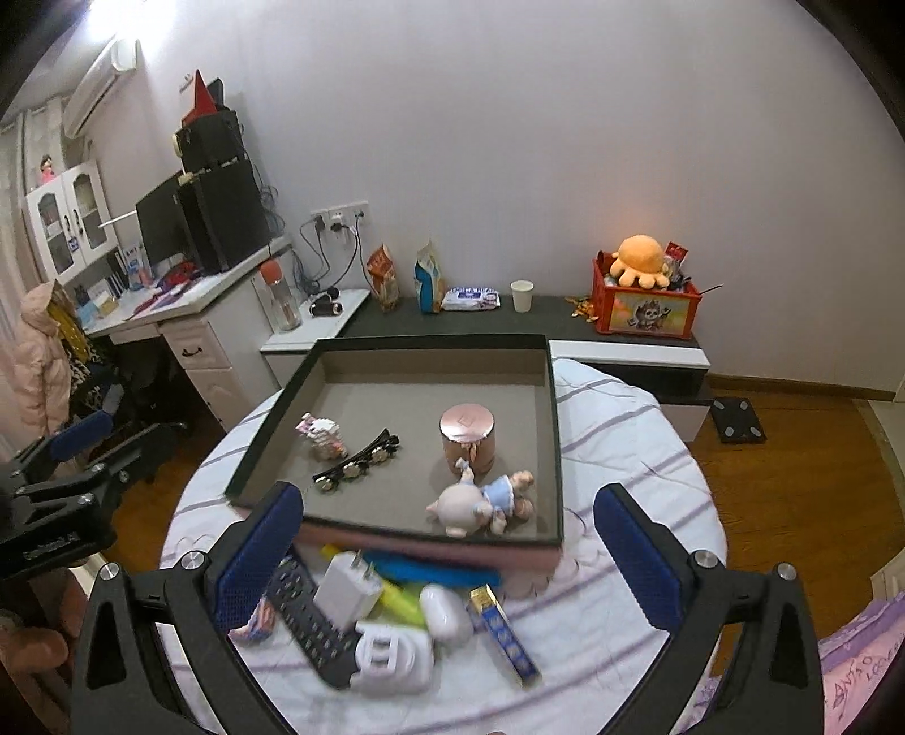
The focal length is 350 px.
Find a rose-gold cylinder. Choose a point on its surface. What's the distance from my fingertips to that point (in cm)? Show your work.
Where the fingertips would meet: pixel (448, 484), depth ~ 12.9 cm
Rose-gold cylinder: pixel (466, 427), depth ~ 28.9 cm
Forward = object depth - fingertip depth = 28.9 - 12.9 = 16.0 cm
Right of the fingertips ~ 1.6 cm
Down from the fingertips ~ -0.3 cm
Total distance = sqrt(forward**2 + right**2 + down**2) = sqrt(16.0**2 + 1.6**2 + (-0.3)**2) = 16.1 cm
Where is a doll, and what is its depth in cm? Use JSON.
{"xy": [466, 506], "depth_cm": 24.9}
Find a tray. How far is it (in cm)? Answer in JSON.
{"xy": [369, 384], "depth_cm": 42.9}
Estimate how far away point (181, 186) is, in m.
0.760
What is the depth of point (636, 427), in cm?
32.2
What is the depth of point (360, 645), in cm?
17.3
